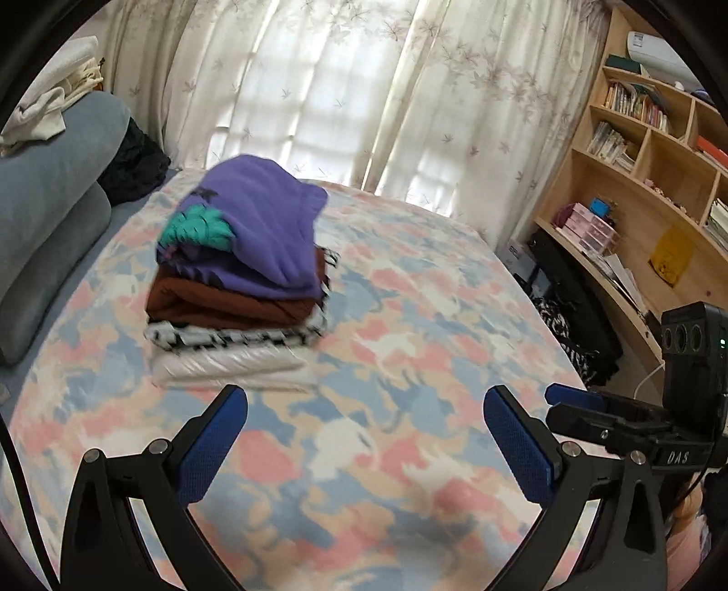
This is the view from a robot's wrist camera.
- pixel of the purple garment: (264,218)
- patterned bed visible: YES
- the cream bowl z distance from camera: cream bowl not visible
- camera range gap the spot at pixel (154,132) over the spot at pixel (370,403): 372 mm
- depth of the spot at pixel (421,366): 568 mm
